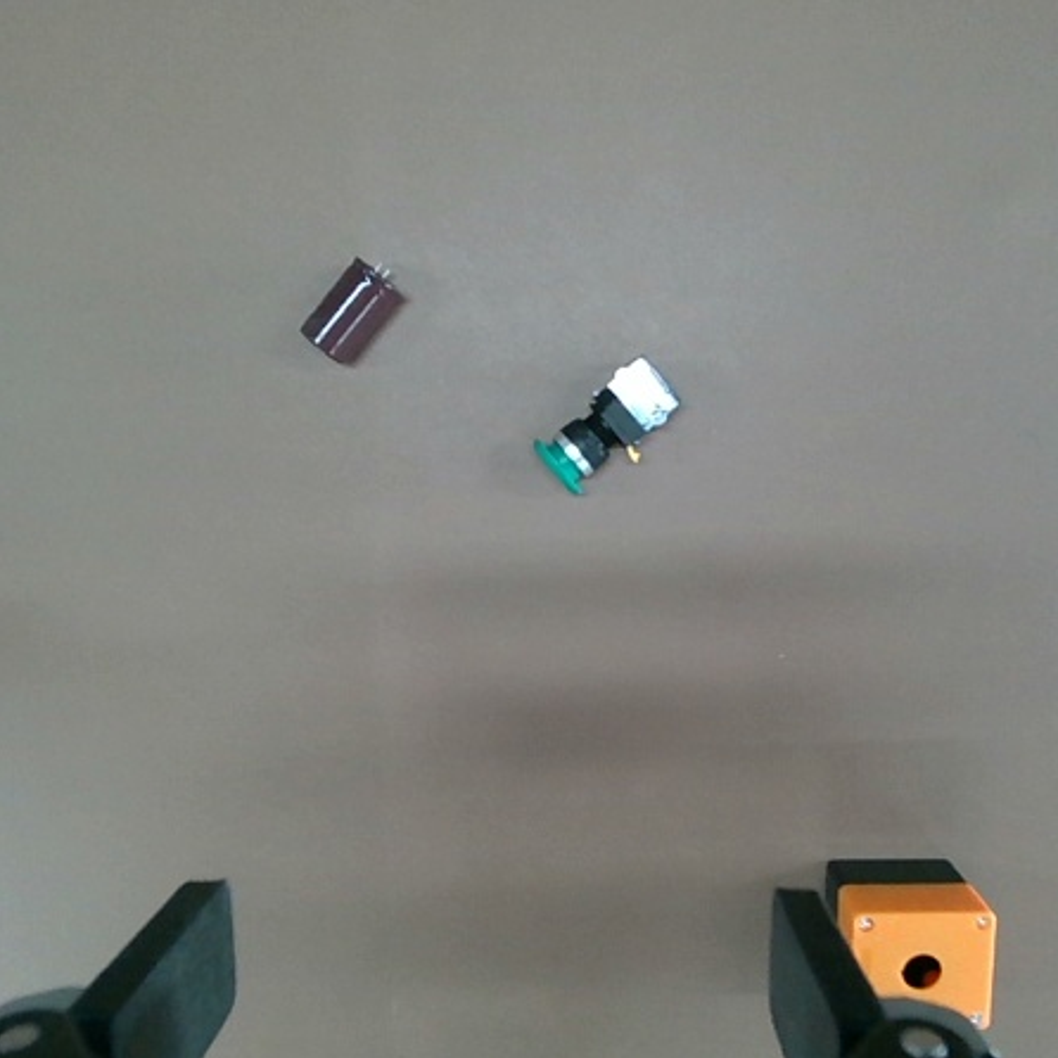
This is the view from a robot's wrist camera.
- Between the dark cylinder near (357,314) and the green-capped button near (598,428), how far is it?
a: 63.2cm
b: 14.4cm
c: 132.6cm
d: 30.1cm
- b
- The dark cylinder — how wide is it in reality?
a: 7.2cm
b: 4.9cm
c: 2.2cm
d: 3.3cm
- d
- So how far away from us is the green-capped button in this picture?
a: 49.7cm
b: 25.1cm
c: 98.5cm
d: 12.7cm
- a
